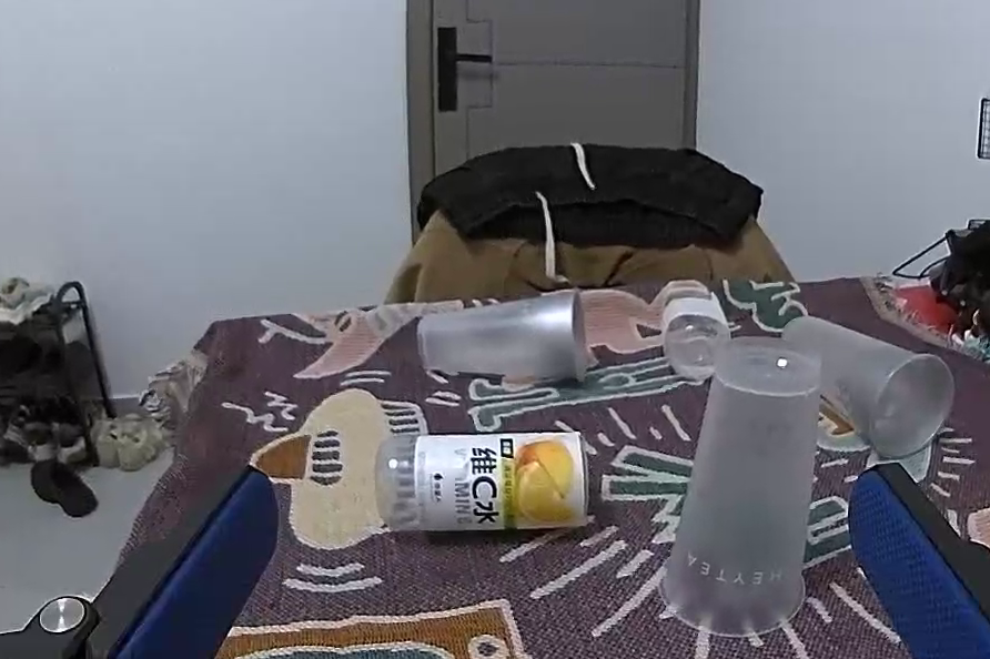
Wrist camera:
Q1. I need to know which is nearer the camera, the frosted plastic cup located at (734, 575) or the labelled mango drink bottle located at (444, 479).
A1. The frosted plastic cup

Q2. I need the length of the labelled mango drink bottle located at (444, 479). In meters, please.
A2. 0.128 m

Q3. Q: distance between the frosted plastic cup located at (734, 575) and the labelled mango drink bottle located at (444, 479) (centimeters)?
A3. 17.7 cm

